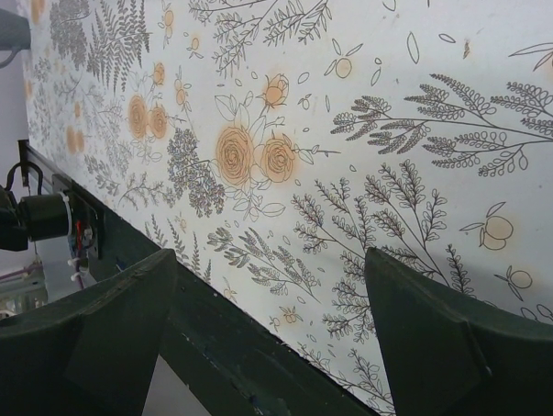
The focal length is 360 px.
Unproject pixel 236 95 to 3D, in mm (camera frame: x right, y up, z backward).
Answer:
(-26, 72, -233)

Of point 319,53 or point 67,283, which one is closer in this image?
point 319,53

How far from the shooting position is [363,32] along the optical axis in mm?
165

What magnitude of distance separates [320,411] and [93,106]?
0.39 metres

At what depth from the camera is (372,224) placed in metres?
0.17

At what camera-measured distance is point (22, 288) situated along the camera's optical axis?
753 mm

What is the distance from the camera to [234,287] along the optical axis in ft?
0.87

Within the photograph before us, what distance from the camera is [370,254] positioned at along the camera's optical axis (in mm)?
143

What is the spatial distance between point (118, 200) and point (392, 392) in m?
0.36

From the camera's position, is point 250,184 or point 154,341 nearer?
point 154,341

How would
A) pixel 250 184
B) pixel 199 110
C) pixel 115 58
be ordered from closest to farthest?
pixel 250 184
pixel 199 110
pixel 115 58

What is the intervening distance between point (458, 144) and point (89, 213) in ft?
1.45

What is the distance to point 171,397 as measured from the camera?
371 mm

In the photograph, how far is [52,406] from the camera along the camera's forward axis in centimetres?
6.8

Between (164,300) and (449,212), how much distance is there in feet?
0.39

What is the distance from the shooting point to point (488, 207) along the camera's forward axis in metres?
0.14

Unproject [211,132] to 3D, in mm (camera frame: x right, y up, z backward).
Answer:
(-47, 54, -258)

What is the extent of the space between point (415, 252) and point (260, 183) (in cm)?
10.5

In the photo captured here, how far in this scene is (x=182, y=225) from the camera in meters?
0.30

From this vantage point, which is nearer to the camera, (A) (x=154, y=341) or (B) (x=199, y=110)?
(A) (x=154, y=341)

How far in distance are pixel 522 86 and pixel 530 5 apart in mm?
26

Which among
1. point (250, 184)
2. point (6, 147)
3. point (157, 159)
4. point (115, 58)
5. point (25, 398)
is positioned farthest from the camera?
point (6, 147)

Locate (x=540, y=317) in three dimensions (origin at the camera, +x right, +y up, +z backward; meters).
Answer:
(0.097, -0.040, -0.131)
